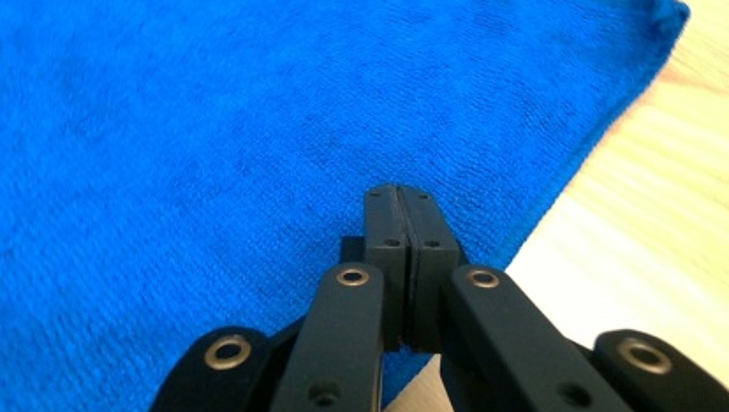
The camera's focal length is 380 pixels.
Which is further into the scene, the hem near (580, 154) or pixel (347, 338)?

The hem near (580, 154)

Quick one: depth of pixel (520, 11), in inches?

7.1 in

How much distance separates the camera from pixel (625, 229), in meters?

0.136 m

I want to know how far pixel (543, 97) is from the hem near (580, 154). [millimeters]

31 mm

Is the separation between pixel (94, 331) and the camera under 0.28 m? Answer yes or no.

Yes

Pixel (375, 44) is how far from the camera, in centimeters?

17.9 cm

